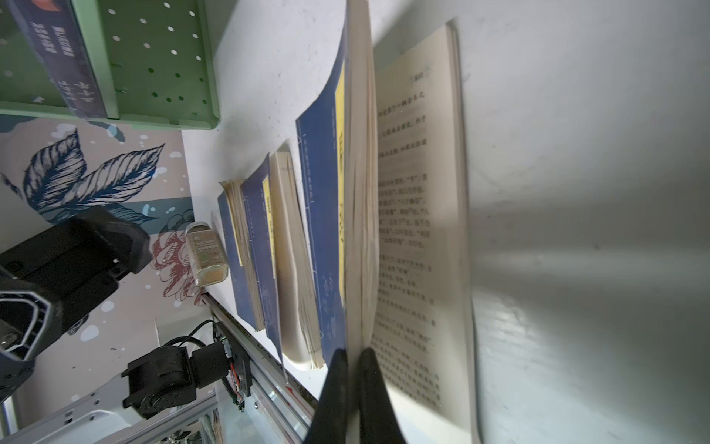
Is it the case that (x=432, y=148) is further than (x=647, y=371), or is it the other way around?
(x=432, y=148)

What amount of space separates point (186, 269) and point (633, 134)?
2.838 feet

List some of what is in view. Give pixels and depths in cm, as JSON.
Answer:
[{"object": "printed pages", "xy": [415, 230], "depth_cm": 12.9}]

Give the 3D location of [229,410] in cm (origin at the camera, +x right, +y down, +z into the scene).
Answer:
(-29.5, 43.0, 59.6)

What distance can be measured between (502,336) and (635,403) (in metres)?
0.04

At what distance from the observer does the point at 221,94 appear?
363mm

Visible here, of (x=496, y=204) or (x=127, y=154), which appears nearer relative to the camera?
(x=496, y=204)

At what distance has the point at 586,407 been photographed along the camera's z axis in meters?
0.09

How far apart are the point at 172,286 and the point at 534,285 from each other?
84.1cm

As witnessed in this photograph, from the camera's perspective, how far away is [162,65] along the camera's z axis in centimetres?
33.8

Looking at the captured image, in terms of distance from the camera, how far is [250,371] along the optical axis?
16.58 inches

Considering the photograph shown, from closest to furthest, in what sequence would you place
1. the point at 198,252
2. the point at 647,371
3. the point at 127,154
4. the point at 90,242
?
the point at 647,371
the point at 90,242
the point at 198,252
the point at 127,154

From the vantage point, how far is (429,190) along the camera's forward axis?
12.0 centimetres

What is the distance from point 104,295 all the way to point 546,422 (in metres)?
0.33

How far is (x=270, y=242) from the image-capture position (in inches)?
9.47

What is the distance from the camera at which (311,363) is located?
8.52 inches

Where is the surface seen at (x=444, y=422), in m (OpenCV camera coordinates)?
(0.049, 0.102, 0.133)

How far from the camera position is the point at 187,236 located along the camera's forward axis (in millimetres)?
456
